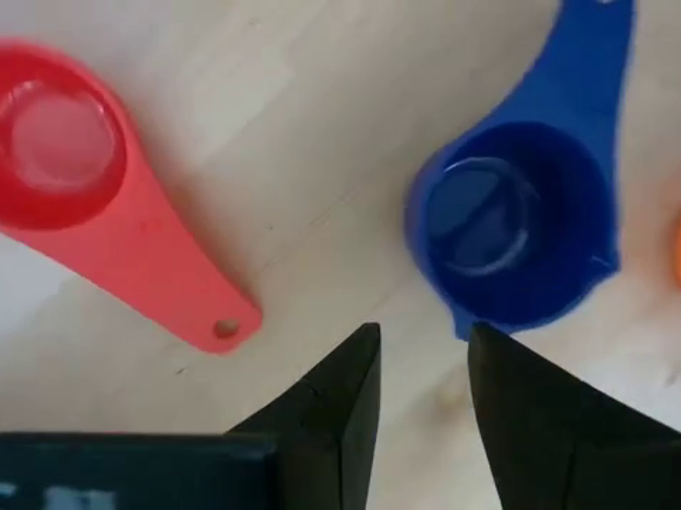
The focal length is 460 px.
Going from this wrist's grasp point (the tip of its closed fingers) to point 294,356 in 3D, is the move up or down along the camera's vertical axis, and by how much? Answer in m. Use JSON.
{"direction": "down", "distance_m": 0.024}

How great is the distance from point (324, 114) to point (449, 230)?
0.234 ft

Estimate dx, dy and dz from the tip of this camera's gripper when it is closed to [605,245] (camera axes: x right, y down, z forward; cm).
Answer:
(7.9, -2.4, 5.4)

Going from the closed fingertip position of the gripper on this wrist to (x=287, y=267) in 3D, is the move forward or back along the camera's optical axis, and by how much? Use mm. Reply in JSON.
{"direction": "forward", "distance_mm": 88}

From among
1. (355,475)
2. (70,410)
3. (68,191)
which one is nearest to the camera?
(355,475)

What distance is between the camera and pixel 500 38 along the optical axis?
18.5 centimetres

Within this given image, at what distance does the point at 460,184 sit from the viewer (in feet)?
0.636

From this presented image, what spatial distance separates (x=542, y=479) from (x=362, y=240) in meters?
0.139

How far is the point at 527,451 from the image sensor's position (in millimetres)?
70

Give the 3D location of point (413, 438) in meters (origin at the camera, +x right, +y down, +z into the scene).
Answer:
(0.036, 0.090, 0.220)

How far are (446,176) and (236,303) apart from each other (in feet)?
0.332

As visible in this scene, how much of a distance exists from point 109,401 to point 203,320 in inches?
2.25

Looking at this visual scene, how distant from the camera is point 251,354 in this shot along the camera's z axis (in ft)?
0.663

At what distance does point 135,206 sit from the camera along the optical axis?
0.159m

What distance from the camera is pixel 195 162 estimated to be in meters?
0.183

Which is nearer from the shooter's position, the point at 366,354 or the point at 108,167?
the point at 366,354

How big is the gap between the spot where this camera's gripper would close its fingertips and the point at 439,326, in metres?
0.105

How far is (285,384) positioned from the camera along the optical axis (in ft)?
0.678

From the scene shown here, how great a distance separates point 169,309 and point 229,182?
0.054m

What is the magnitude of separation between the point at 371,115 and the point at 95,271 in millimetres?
117

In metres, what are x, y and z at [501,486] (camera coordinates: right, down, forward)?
(0.030, 0.043, 0.082)

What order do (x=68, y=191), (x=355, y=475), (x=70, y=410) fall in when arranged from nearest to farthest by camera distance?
(x=355, y=475), (x=68, y=191), (x=70, y=410)

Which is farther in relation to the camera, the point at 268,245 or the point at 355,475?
the point at 268,245

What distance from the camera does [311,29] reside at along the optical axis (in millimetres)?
177

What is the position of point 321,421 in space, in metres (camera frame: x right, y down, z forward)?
(-0.002, 0.022, 0.062)

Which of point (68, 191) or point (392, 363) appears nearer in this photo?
point (68, 191)

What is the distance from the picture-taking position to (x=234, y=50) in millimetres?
176
